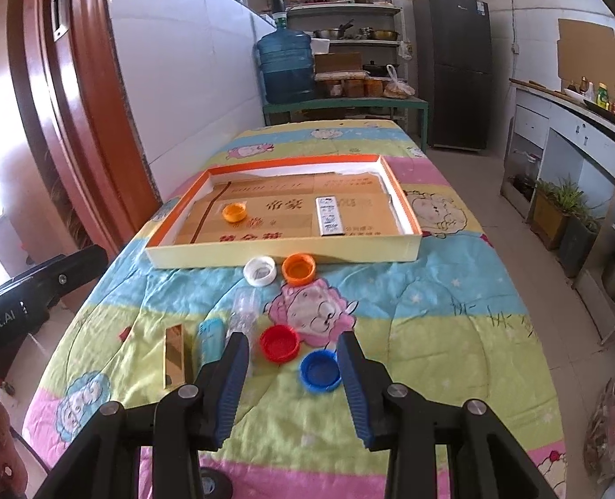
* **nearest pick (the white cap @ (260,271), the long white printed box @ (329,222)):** white cap
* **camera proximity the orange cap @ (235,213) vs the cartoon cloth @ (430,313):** cartoon cloth
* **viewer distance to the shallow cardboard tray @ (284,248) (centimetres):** 26
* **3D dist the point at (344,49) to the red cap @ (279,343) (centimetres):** 260
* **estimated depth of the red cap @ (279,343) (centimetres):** 20
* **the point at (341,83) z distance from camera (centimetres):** 118
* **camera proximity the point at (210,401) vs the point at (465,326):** point at (210,401)
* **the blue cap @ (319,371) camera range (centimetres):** 18
